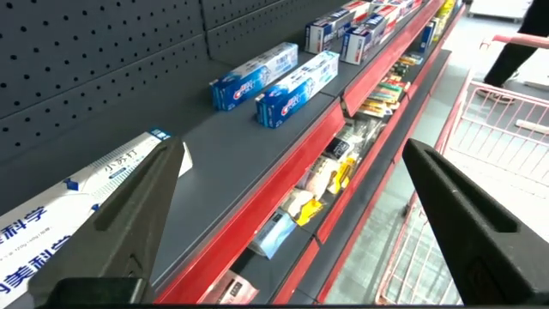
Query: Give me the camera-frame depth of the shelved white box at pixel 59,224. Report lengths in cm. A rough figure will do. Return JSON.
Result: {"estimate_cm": 26}
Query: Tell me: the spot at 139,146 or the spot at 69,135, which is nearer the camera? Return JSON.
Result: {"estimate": "spot at 139,146"}
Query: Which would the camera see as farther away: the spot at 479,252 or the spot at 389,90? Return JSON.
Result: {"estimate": "spot at 389,90"}
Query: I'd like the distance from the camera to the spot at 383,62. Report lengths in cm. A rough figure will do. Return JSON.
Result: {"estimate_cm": 61}
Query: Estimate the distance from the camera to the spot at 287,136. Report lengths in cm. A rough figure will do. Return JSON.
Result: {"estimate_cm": 39}
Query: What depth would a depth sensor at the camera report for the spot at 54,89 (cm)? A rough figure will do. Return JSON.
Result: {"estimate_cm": 41}
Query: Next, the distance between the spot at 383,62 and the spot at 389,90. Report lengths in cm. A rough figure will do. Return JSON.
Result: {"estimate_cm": 71}
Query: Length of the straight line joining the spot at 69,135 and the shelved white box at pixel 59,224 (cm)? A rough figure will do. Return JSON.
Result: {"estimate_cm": 22}
